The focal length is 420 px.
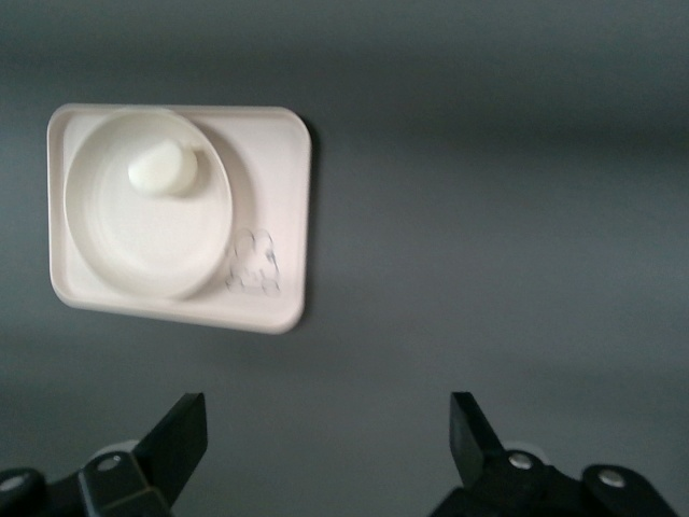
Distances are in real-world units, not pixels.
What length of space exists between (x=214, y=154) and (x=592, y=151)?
1.127 ft

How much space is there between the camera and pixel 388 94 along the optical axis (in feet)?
1.276

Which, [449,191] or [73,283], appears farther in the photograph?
[73,283]

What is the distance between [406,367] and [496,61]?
29.6 cm

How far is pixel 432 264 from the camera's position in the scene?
0.398m

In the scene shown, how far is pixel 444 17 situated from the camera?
37.3 cm

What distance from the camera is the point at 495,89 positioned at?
370mm

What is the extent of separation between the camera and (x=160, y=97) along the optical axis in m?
0.435

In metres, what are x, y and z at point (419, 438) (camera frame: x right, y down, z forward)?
(0.073, 0.181, 0.420)

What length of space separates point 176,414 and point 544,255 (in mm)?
342

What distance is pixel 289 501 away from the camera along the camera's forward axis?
0.458 meters

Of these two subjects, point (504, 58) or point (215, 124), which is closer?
point (504, 58)

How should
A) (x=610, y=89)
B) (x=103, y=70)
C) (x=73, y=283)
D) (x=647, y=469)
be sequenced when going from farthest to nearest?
(x=73, y=283) > (x=103, y=70) > (x=647, y=469) > (x=610, y=89)

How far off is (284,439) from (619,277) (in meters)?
0.368

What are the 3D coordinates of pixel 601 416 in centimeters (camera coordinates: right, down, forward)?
(23.5, 14.5, 38.3)

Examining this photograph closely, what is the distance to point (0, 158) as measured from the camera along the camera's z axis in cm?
48.2

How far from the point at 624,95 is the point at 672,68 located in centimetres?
3.9

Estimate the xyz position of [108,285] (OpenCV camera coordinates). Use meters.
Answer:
(-0.264, 0.029, 0.456)

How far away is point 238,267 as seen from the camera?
435 mm

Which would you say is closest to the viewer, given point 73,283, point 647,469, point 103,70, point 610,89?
point 610,89

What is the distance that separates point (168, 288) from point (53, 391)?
217mm

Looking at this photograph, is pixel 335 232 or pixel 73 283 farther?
pixel 73 283

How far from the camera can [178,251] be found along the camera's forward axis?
443mm
